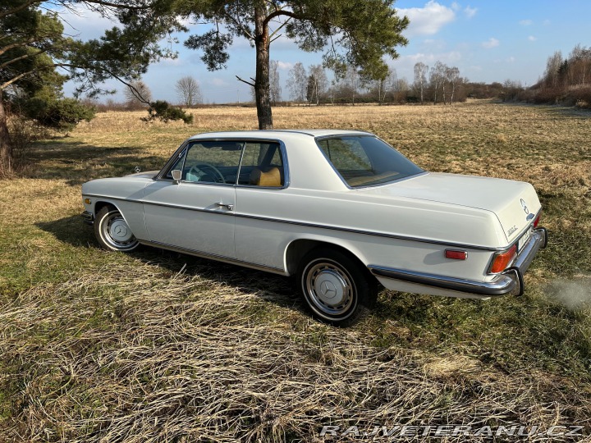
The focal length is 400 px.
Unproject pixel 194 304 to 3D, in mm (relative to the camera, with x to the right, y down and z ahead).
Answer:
(-903, 748, 3619)

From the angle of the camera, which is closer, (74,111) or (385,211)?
(385,211)

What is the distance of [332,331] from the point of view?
3197mm

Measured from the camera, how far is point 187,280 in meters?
4.18

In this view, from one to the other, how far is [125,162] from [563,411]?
13.2 meters

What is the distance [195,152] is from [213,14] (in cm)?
654

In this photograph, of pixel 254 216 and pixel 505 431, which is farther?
pixel 254 216

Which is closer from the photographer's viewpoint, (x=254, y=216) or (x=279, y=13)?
(x=254, y=216)

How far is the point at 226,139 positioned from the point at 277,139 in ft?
2.21

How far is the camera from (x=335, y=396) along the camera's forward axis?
246cm

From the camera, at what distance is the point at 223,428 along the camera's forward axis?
2.24 metres

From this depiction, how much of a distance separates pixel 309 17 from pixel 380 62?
76.1 inches

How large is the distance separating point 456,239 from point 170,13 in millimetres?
8208

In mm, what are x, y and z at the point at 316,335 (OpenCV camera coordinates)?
(163, 887, 3143)

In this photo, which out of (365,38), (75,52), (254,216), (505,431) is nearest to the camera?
(505,431)

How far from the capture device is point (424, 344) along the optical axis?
9.86 feet

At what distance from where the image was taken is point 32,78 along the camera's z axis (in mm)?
14156

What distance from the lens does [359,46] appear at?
9094mm

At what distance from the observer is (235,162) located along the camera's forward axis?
3.82 m

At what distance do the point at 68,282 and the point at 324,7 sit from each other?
6801mm

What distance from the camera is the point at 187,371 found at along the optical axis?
2725 mm

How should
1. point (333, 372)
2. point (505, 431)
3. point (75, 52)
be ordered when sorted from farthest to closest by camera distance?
1. point (75, 52)
2. point (333, 372)
3. point (505, 431)

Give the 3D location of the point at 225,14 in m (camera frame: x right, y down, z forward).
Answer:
(-1.69, -4.98, 9.69)
